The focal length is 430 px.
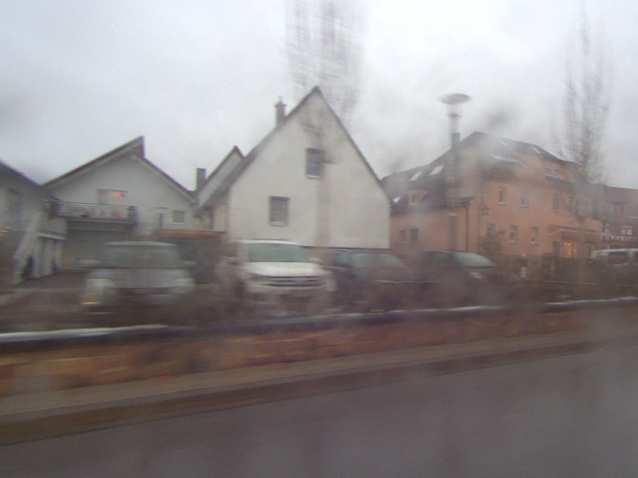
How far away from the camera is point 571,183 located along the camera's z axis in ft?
29.8

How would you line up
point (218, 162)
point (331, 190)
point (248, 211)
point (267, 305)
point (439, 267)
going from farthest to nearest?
point (218, 162) > point (331, 190) > point (248, 211) > point (439, 267) > point (267, 305)

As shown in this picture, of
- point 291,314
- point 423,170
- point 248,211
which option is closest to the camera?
point 291,314

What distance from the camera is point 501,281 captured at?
7328mm

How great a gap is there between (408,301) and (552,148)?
19.0 feet

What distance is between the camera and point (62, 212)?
30.9 metres

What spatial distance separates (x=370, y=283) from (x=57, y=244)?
1063 inches

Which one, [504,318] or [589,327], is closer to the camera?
[504,318]

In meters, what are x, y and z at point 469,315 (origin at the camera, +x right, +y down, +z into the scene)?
(2.27, 1.11, 6.28)

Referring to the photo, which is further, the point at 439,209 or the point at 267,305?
the point at 439,209

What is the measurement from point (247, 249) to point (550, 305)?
17.0 ft

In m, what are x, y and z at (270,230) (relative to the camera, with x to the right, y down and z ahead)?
(-2.27, -0.37, 20.58)

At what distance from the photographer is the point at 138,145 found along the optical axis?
3308cm

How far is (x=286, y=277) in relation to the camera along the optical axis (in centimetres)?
667

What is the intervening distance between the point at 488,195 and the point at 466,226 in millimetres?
2933

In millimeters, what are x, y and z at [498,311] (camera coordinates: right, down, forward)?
(2827, 1099, 6529)

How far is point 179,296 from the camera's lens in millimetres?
5699

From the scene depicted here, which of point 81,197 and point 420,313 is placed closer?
point 420,313

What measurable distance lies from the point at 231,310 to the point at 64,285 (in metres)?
1.84

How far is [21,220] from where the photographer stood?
73.0ft

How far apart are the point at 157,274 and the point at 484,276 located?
527 cm

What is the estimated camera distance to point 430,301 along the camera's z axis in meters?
6.60

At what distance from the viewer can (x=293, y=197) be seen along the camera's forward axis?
21030 mm
